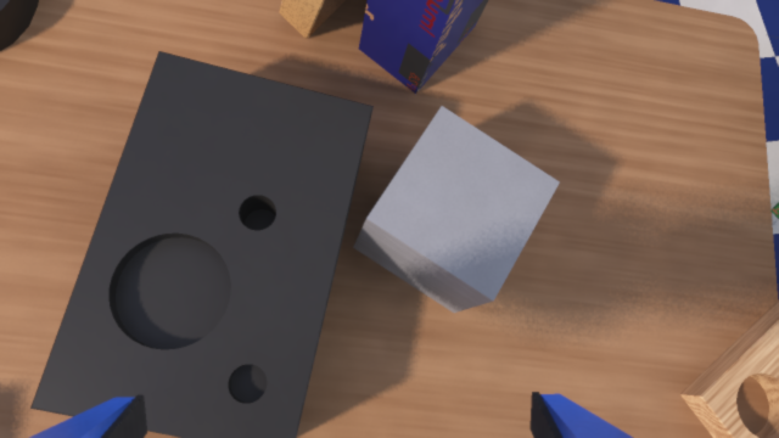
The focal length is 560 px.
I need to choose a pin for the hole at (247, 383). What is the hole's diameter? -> 0.4 inches
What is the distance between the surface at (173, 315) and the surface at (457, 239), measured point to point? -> 3.5 inches
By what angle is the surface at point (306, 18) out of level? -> 90 deg
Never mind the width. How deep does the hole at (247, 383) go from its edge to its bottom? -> 0.2 inches
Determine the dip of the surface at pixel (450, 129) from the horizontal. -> 0 deg
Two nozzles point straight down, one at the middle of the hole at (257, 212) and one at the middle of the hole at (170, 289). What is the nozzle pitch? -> 1.3 inches
